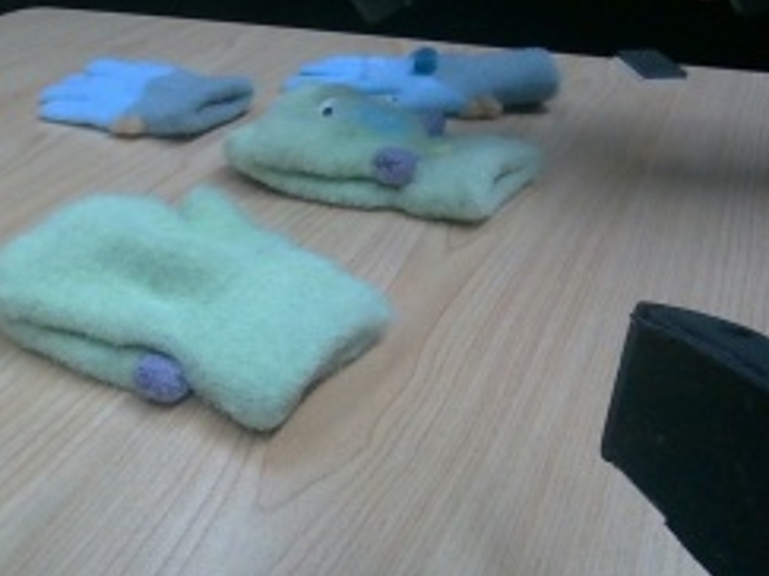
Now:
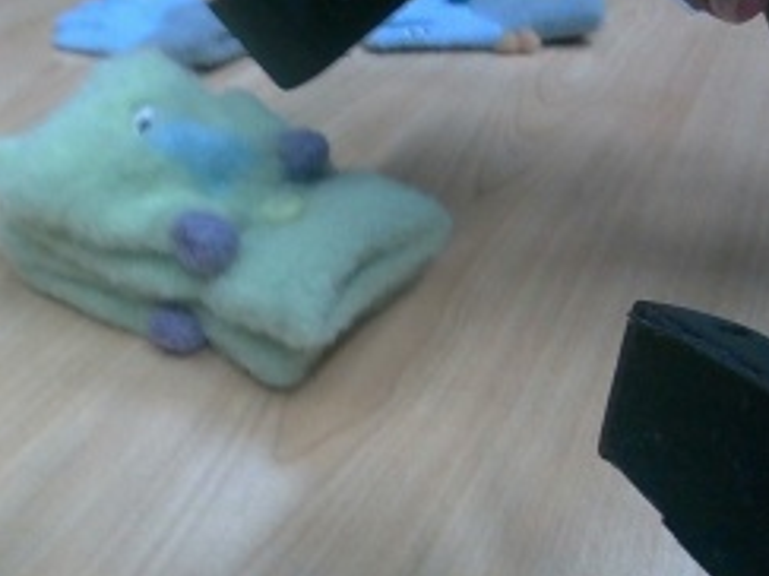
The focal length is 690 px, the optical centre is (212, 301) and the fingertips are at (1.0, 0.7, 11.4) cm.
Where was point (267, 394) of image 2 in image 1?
[249, 443]
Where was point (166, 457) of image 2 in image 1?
[149, 508]
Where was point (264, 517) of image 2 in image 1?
[246, 567]
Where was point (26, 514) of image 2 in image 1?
[5, 572]
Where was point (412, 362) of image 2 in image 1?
[388, 412]
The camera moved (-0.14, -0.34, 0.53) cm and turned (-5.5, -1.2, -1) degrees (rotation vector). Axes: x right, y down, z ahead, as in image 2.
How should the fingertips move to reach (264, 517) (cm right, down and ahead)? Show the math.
In image 1: (246, 567)
Lens distortion: small
Without the rotation = (246, 567) rotated by (5.5, 1.2, 1) degrees = (255, 494)
Parallax in y = 494 - 517 = -23 px
Pixels from centre = 494 - 301 = 193 px
Depth = (focal length × move down - pixels from centre × move ahead) / parallax = (690 × (-0.34) - 193 × 0.53) / (-23) = (-234.6 - 102.29) / (-23) = -336.89 / (-23) = 14.6 cm
Right of the camera = (x - centre x) × depth / focal length = (264 - 212) × 14.6 / 690 = 1.1 cm
Down from the camera = (y - centre y) × depth / focal length = (517 - 301) × 14.6 / 690 = 4.6 cm
Offset = (right, down, depth) - fingertips = (1.1, 4.6, 14.6) - (1.0, 0.7, 11.4) = (0.1, 3.9, 3.2) cm
Between the fingers? no
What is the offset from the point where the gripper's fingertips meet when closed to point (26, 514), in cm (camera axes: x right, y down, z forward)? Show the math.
In image 1: (5, 572)
Lens distortion: small
Without the rotation = (5, 572) rotated by (5.5, 1.2, 1) degrees = (23, 493)
Parallax in y = 493 - 514 = -21 px
Pixels from centre = 493 - 301 = 192 px
Depth = (focal length × move down - pixels from centre × move ahead) / parallax = (690 × (-0.34) - 192 × 0.53) / (-21) = (-234.6 - 101.76) / (-21) = -336.36 / (-21) = 16.0 cm
Right of the camera = (x - centre x) × depth / focal length = (26 - 212) × 16.0 / 690 = -4.3 cm
Down from the camera = (y - centre y) × depth / focal length = (514 - 301) × 16.0 / 690 = 4.9 cm
Offset = (right, down, depth) - fingertips = (-4.3, 4.9, 16.0) - (1.0, 0.7, 11.4) = (-5.3, 4.2, 4.6) cm
Between the fingers? no
